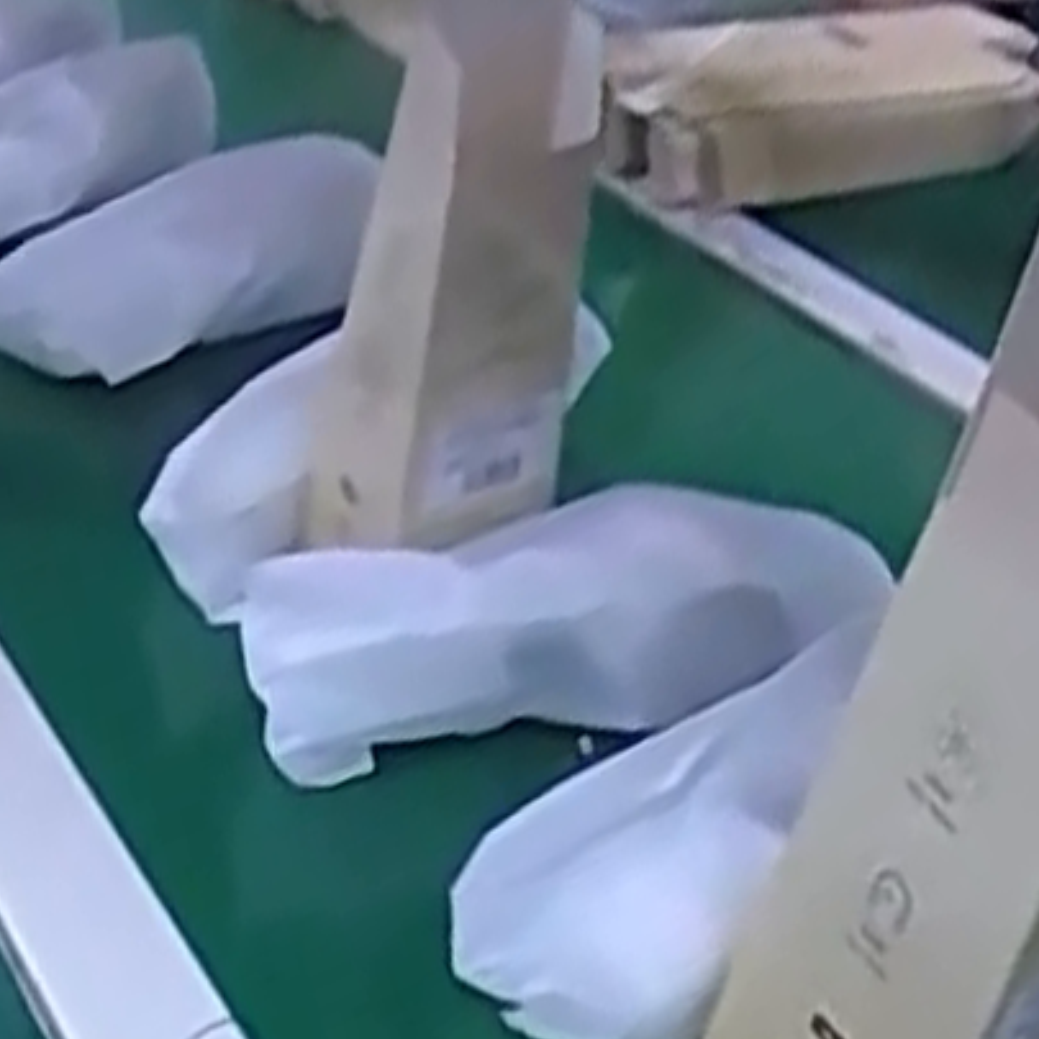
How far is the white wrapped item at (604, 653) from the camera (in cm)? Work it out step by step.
Edges: (249, 686), (879, 554)
Real size ≈ 19.3 cm
Apparent size = √((879 - 249)² + (686 - 554)²) = 644 px
Focal length ≈ 2040 px
Depth = focal length × real size / apparent size = 2040 × 19.3 / 644 = 61.1 cm
